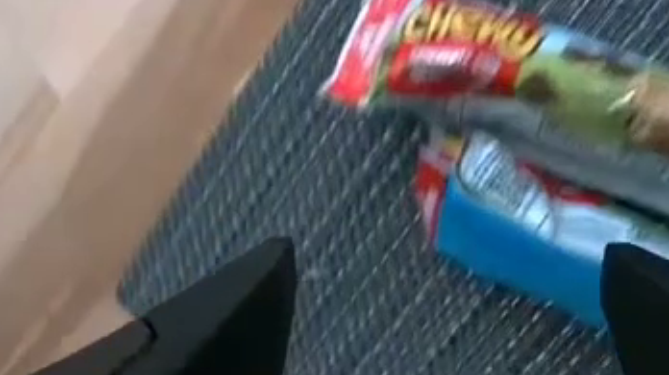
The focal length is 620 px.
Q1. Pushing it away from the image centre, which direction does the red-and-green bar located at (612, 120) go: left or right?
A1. right

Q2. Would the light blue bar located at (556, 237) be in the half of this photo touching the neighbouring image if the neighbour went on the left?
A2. no

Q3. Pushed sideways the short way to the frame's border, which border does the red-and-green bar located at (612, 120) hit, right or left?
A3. right

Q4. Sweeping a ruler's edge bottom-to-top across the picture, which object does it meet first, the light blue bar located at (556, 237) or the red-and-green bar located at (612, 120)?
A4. the light blue bar

